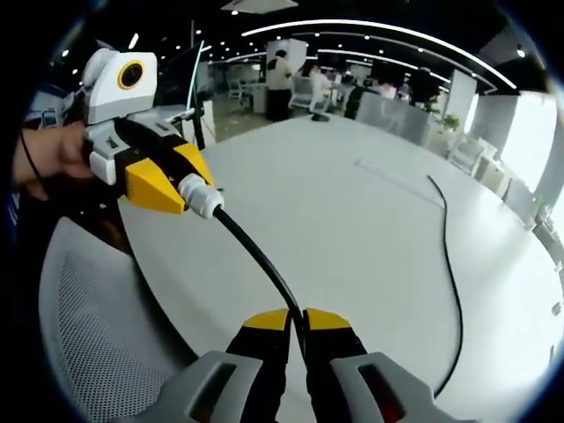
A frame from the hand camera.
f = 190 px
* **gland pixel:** (201, 196)
